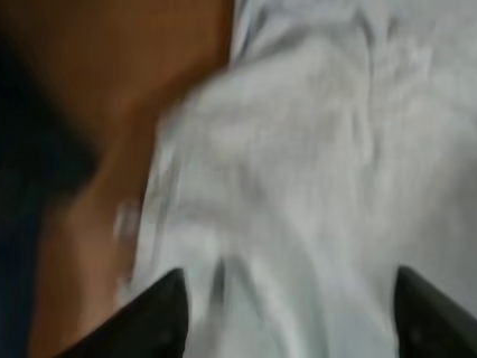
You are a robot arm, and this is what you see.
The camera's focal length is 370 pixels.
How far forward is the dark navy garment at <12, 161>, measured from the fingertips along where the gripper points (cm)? 10.1
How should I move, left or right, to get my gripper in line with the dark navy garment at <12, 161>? left
